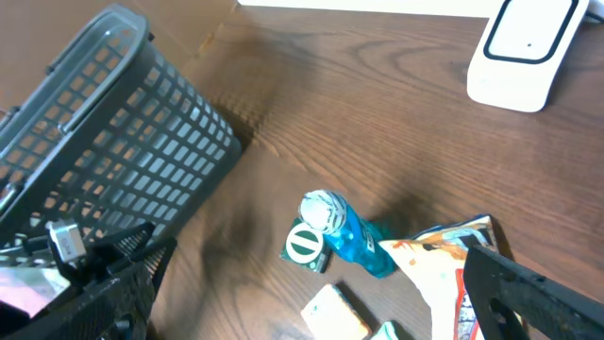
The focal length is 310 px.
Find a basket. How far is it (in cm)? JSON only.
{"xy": [120, 146], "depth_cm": 44.5}
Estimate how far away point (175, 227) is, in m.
0.583
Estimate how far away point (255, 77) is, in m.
0.701
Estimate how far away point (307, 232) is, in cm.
43.3
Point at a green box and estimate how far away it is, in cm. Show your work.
Location: (307, 250)
Opposite edges: (287, 237), (330, 254)
Apparent size = √((330 − 287)² + (254 − 237)²) = 46 px
Physical size ≈ 6.7 cm
Distance from the camera = focal length × physical size / apparent size = 310 × 6.7 / 46 = 45.2 cm
